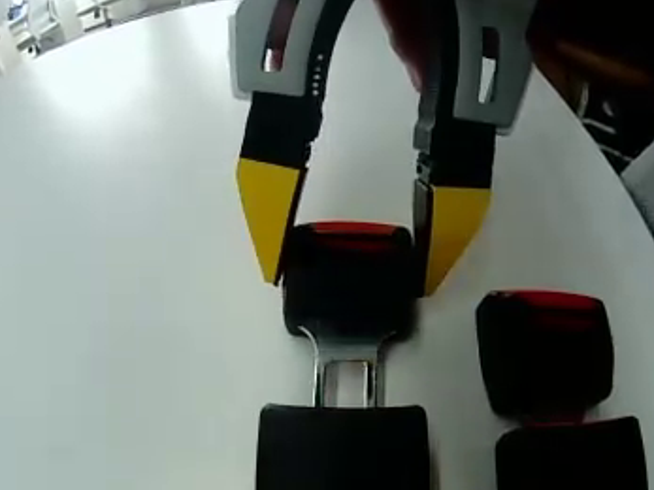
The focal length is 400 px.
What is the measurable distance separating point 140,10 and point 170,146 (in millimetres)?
3722

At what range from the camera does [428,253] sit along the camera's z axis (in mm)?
143

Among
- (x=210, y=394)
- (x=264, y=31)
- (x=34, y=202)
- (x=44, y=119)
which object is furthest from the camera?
(x=44, y=119)

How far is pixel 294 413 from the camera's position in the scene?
0.362 feet

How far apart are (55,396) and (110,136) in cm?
20.1

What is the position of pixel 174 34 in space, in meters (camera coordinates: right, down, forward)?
(-0.186, -0.272, 0.426)

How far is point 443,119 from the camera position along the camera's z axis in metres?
0.125

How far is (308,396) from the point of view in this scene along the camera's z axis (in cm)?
13.6

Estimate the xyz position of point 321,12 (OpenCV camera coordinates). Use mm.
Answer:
(-2, -75, 111)

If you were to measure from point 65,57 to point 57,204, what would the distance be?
41.8cm

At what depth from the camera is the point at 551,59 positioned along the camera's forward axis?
612 millimetres

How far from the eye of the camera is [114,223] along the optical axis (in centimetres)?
19.9

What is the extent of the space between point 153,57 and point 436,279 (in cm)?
39.1

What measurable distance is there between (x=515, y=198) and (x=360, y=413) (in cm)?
15.6

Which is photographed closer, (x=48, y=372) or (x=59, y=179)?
(x=48, y=372)

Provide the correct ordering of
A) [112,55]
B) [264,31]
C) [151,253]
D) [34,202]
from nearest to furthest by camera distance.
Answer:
[264,31]
[151,253]
[34,202]
[112,55]

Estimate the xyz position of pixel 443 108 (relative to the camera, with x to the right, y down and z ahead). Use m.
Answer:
(0.038, -0.046, 0.123)

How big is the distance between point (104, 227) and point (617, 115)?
814mm

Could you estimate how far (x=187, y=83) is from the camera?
1.017ft

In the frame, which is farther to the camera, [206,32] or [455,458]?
[206,32]

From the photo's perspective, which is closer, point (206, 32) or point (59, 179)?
point (59, 179)

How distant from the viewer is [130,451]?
0.397 ft

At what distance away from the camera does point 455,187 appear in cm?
13.3
